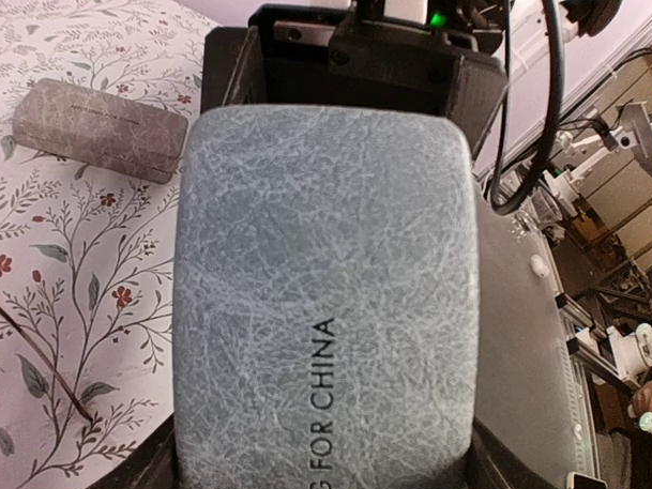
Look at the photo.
distance from camera to the spot at pixel (285, 329)	2.7 in
nearer of the spot at pixel (316, 485) and the spot at pixel (162, 167)	the spot at pixel (316, 485)
depth reading for the spot at pixel (448, 339)	2.7 in
farthest of the spot at pixel (36, 39) and the spot at pixel (381, 104)	the spot at pixel (36, 39)
the spot at pixel (12, 137) distance from viewpoint	9.1 in
distance between the spot at pixel (162, 167) and the spot at pixel (36, 39)	11.2 in
